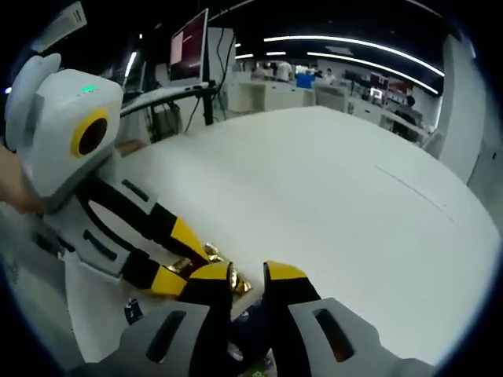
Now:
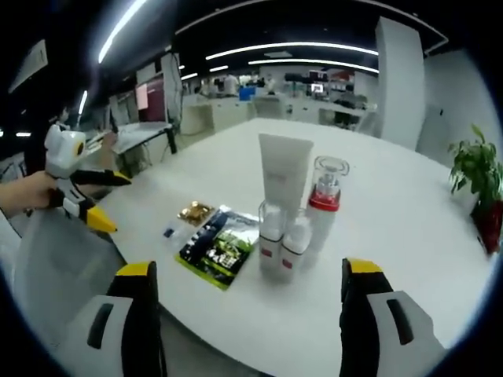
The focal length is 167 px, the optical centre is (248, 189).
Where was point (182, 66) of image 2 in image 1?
[238, 44]
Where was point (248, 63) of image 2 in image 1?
[307, 53]
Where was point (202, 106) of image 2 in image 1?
[255, 85]
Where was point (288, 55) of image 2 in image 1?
[349, 53]
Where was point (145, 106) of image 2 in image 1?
[179, 59]
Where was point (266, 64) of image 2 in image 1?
[325, 57]
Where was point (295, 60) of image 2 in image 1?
[356, 60]
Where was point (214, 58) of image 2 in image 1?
[273, 41]
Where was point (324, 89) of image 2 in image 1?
[382, 96]
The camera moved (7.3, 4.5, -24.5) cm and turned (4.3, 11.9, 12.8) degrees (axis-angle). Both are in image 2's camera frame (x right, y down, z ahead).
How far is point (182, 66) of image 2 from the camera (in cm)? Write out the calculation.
Same point in image 1: (238, 44)
Lens distortion: too large to triangulate
Estimated depth ≈ 386.5 cm
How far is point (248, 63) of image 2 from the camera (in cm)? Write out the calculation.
Same point in image 1: (307, 53)
Lens distortion: too large to triangulate
Estimated depth ≈ 419.8 cm
